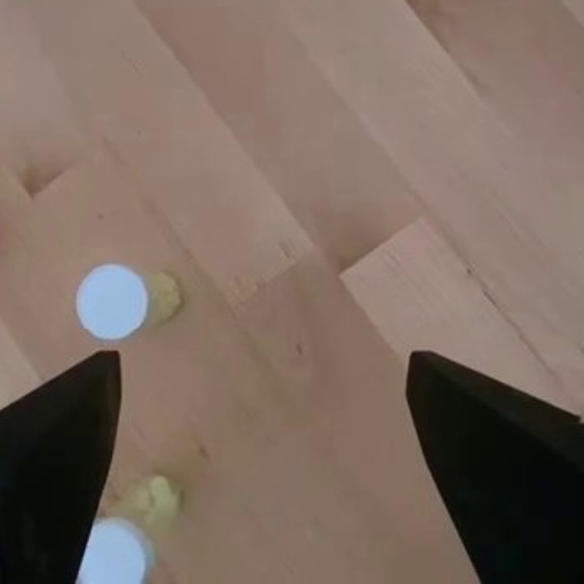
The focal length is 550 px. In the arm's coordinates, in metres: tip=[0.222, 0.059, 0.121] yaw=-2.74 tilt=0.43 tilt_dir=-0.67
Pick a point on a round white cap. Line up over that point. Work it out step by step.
Round white cap: pixel (113, 292)
Where the gripper would land: (312, 326)
Gap right in the picture: about -0.065 m
Gap up in the picture: about 0.015 m
Picture right, in the arm's axes = (cos(yaw), sin(yaw)) = (cos(-2.74), sin(-2.74)) = (-0.920, -0.391)
Picture up, in the arm's axes = (-sin(yaw), cos(yaw)) = (0.391, -0.920)
Move = gap right * picture right + gap up * picture up = -0.065 * (-0.920, -0.391) + 0.015 * (0.391, -0.920) = (0.066, 0.012) m
Goal = tip + move = (0.222, 0.059) + (0.066, 0.012) = (0.288, 0.071) m
Length of the move = sqrt(0.066^2 + 0.012^2) = 0.067 m
Lined up to begin with (within 0.02 m)? 0.067 >= 0.02, so no
